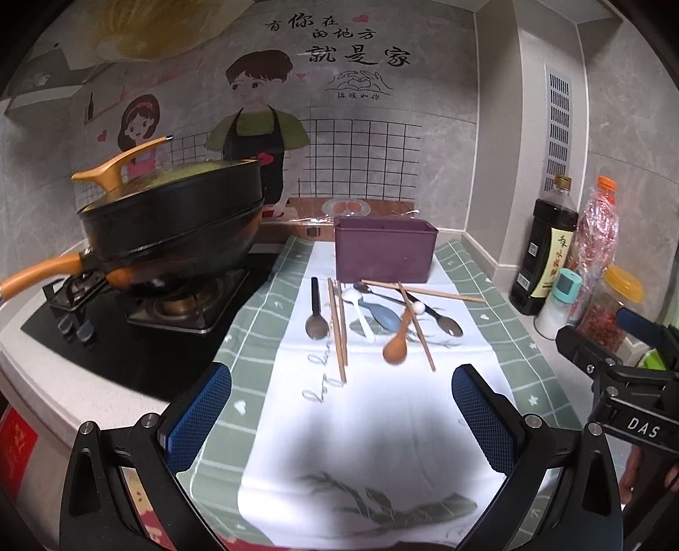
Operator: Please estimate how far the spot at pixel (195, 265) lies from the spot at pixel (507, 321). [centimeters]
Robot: 47.7 cm
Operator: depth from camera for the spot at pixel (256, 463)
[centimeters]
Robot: 19.2 cm
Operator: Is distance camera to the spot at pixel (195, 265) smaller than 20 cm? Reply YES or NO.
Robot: NO
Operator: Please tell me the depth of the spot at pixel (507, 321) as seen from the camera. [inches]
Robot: 14.7 in
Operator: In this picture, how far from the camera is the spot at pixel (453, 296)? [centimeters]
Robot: 44.8 cm
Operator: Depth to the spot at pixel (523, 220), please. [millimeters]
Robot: 405 mm
